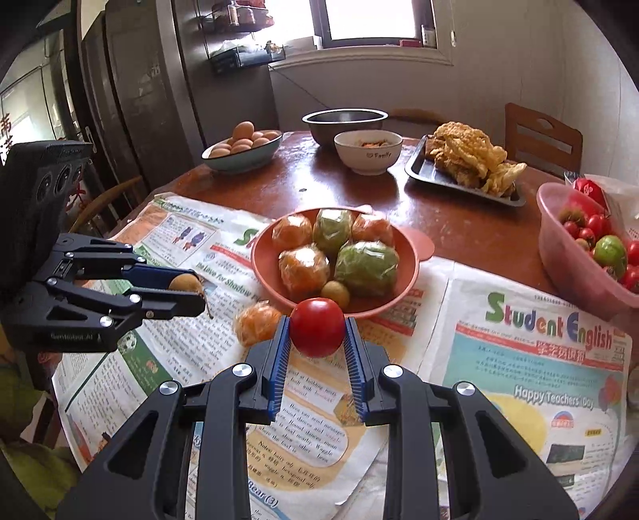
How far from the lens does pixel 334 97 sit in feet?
3.320

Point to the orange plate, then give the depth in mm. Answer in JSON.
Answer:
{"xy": [411, 256], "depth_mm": 202}

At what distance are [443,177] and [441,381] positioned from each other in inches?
13.35

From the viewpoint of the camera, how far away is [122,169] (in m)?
1.007

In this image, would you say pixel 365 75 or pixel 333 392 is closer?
pixel 333 392

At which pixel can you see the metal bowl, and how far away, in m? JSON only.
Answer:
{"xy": [344, 124], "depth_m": 0.407}

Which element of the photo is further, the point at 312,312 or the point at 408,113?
the point at 408,113

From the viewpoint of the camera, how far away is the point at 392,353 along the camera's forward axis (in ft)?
0.549

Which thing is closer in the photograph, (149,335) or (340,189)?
(149,335)

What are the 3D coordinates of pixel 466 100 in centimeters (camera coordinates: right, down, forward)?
(68.7, -74.9, 77.8)

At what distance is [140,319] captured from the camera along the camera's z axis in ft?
0.376

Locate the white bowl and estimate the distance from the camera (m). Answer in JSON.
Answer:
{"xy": [368, 154], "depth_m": 0.331}

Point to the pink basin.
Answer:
[559,248]

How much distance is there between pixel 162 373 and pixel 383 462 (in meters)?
0.188

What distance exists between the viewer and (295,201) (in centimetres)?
34.3

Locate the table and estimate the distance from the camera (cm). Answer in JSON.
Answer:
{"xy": [459, 224], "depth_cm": 26.6}

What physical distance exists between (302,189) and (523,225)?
0.340 m

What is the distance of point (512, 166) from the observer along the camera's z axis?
0.294m

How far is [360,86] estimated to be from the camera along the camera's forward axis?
93.5 centimetres

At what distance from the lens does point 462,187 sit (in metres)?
0.295

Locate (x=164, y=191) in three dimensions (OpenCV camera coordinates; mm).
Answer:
(-356, -169, 476)

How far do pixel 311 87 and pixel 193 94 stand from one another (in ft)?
2.015
